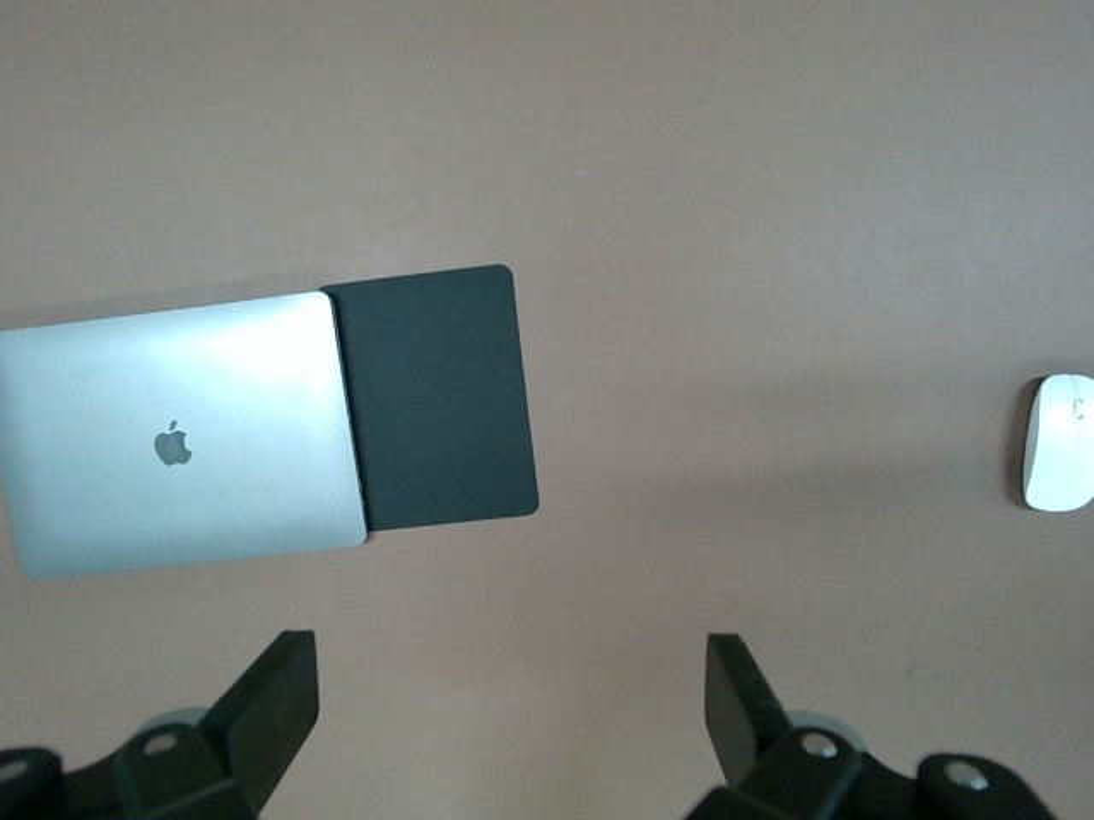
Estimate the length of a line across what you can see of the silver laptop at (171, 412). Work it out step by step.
Actual size ≈ 20.9 cm
Endpoints: (159, 313), (190, 561)
Size in the image = √((190 - 159)² + (561 - 313)²) = 250 px
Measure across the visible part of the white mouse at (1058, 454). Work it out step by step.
Actual size ≈ 11.1 cm
Endpoints: (1058, 374), (1058, 509)
Size in the image = 509 - 374 = 135 px
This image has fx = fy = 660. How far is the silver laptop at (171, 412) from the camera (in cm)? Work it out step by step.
Distance from the camera = focal length × actual size / size in the image = 660 × 20.9 / 250 = 55.2 cm
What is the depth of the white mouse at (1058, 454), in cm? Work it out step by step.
Distance from the camera = focal length × actual size / size in the image = 660 × 11.1 / 135 = 54.3 cm
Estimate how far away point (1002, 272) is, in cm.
52.8
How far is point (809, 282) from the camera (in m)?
0.531
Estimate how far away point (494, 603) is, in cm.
56.8
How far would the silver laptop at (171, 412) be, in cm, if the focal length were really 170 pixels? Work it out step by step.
Distance from the camera = focal length × actual size / size in the image = 170 × 20.9 / 250 = 14.2 cm
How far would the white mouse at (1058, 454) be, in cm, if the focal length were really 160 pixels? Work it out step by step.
Distance from the camera = focal length × actual size / size in the image = 160 × 11.1 / 135 = 13.2 cm
